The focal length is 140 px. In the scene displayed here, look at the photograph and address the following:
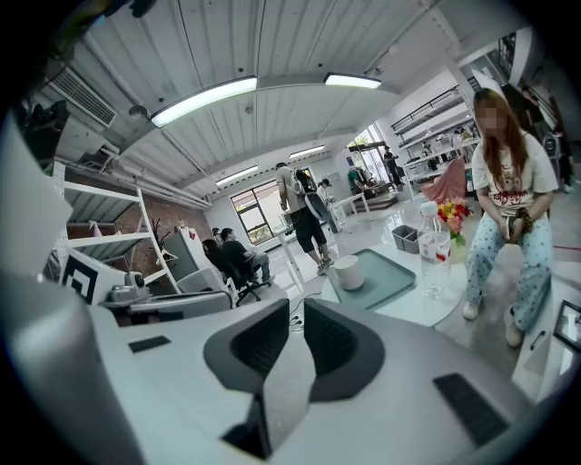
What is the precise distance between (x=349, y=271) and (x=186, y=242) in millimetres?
2387

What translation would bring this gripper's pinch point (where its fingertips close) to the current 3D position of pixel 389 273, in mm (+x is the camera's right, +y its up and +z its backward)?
(327, -87, -289)

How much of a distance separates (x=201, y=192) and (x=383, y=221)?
205.48 inches

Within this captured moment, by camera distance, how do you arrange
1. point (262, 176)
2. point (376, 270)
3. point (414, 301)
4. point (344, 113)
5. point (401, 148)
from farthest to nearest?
1. point (262, 176)
2. point (344, 113)
3. point (401, 148)
4. point (376, 270)
5. point (414, 301)

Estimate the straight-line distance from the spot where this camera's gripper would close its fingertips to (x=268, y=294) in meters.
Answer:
2.162

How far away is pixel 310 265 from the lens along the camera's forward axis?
2493 mm

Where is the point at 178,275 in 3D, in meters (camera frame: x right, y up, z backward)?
(-1.741, -0.659, -1.661)

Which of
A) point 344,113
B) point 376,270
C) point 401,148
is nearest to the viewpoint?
point 376,270

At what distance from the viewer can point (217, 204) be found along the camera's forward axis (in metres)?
4.374

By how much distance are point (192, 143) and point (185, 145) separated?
0.134 m

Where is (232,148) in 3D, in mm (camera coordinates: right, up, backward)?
(-1363, 1860, -2645)

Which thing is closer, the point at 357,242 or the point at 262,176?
the point at 357,242

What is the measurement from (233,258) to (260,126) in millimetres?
2560

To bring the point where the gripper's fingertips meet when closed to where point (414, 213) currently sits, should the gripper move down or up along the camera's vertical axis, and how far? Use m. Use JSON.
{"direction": "up", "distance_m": 0.413}

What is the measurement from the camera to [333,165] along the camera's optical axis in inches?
185.68

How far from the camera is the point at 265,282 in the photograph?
7.357 feet

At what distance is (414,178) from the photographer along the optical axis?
234.4 cm

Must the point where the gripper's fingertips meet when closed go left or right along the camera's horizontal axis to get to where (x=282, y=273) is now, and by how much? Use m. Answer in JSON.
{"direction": "left", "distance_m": 0.211}

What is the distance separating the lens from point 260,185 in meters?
4.459

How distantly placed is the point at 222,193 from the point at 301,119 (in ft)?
11.143

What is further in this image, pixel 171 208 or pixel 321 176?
pixel 321 176

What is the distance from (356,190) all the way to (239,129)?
422.5cm

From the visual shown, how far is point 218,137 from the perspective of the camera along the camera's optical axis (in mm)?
2091

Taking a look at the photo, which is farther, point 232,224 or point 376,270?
point 232,224

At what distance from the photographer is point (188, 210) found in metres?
3.444

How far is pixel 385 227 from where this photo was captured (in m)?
2.419

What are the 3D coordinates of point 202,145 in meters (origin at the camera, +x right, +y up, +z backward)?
(-1.721, 1.629, -2.068)
